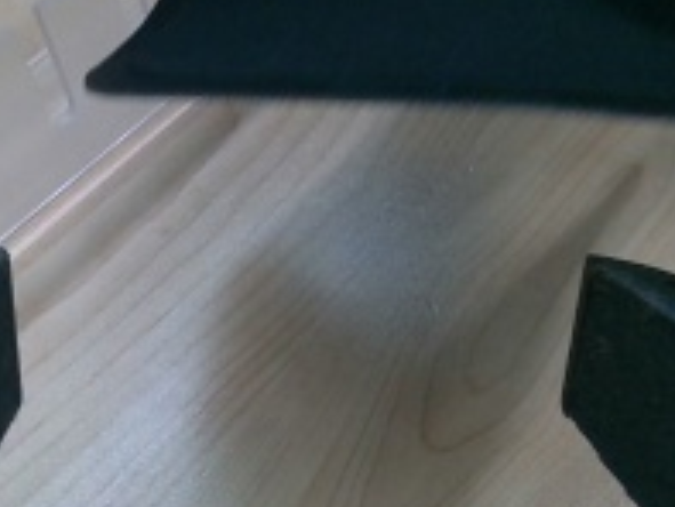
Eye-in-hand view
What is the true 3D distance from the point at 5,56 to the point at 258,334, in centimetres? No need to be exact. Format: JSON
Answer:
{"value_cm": 10}
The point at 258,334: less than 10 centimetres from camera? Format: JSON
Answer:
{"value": false}
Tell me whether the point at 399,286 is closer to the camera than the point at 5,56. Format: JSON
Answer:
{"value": false}
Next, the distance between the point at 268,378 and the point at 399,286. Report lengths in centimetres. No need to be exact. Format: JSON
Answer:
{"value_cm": 5}
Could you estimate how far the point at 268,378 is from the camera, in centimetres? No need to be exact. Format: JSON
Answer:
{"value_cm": 20}
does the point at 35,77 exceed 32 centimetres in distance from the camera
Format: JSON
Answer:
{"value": false}
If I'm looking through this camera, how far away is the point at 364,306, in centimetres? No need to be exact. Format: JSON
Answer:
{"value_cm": 22}
